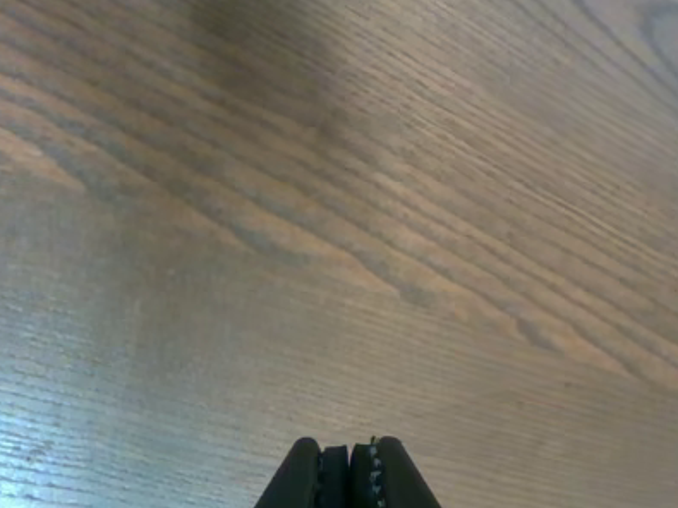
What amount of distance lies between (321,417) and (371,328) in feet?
0.170

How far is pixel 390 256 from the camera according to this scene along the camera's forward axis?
298 millimetres

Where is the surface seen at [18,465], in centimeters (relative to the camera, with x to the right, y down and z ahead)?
(-13.1, 8.6, 22.5)

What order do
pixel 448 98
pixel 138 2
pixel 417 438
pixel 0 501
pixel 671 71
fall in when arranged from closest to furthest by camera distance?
pixel 0 501, pixel 138 2, pixel 417 438, pixel 448 98, pixel 671 71

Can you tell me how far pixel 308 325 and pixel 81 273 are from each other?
10.6 centimetres

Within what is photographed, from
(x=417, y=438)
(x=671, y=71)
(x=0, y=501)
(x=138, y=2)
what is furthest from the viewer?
(x=671, y=71)

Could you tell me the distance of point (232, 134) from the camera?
27.0 cm

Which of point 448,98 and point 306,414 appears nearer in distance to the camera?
point 306,414

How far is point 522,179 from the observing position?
1.108ft

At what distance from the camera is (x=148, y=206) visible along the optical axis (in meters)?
0.253

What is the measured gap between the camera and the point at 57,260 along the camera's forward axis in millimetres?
237

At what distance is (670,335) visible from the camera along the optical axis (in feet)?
1.240

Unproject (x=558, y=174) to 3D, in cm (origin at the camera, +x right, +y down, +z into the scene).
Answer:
(13.8, -5.0, 34.9)

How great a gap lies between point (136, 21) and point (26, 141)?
73 millimetres

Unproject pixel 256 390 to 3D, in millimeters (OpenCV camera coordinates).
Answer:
(-39, 65, 265)

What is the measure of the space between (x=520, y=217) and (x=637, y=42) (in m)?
0.168

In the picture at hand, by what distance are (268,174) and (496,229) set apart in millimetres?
139

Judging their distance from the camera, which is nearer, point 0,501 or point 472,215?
point 0,501

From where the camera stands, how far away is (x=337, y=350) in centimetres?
28.2

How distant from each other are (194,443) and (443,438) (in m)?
0.134

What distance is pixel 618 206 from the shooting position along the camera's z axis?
0.368 meters

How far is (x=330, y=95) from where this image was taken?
0.292m

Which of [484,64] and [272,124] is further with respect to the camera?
[484,64]
